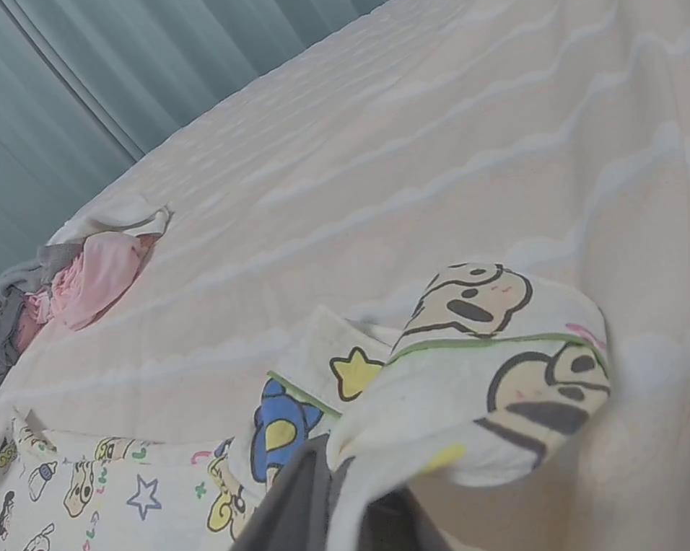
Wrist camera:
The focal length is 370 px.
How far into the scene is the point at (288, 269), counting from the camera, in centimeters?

24.1 centimeters.

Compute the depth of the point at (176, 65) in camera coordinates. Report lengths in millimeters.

1125 millimeters.

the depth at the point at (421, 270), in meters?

0.178 meters.

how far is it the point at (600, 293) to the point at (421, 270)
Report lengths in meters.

0.083 meters.

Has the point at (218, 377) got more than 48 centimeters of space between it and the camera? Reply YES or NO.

NO.

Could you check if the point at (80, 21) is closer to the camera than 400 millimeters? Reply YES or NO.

NO.

